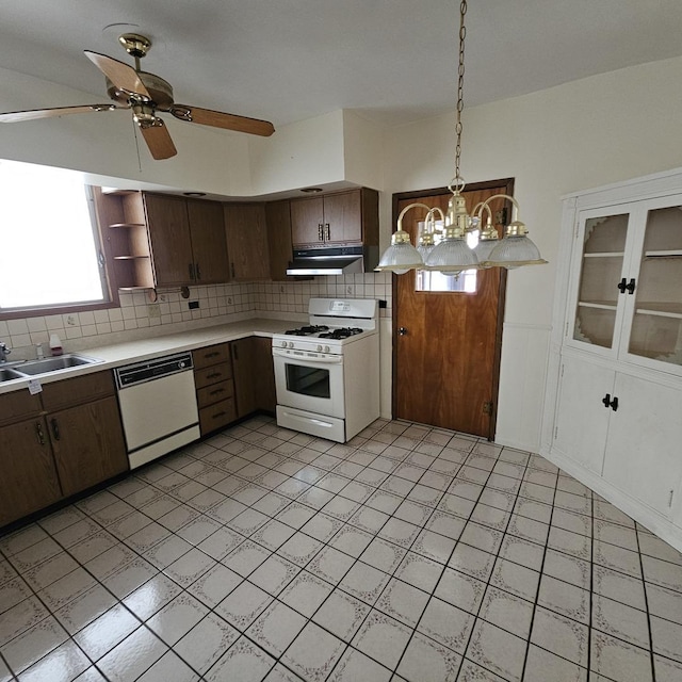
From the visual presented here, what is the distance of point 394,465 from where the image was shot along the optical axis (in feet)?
9.46

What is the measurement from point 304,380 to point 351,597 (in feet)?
6.19

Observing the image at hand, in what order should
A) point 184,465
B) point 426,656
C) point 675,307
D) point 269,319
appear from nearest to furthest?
point 426,656
point 675,307
point 184,465
point 269,319

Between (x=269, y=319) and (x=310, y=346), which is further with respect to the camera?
(x=269, y=319)

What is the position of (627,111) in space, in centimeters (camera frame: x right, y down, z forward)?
(173, -139, 224)

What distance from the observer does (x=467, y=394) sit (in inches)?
127

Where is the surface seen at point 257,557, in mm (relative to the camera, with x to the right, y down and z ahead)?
(-454, 1178, 2014)

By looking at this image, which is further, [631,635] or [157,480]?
[157,480]

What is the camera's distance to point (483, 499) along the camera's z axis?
2434mm

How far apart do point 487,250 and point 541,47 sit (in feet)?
4.78

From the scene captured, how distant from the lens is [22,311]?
265 centimetres

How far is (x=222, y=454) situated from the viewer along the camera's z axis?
10.3ft

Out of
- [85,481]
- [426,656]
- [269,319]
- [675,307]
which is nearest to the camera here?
[426,656]

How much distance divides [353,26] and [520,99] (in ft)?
4.92

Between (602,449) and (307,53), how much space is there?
9.68 feet

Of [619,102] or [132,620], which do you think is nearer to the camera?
[132,620]

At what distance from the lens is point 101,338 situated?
308 centimetres

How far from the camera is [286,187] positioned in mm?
3096

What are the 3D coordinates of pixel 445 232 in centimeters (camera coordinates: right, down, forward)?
(35, -36, 124)

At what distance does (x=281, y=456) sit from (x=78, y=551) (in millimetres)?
1413

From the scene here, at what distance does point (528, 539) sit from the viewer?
6.81 ft

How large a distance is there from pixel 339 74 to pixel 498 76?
0.98 m

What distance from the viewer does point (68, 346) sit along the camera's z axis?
2.88 m
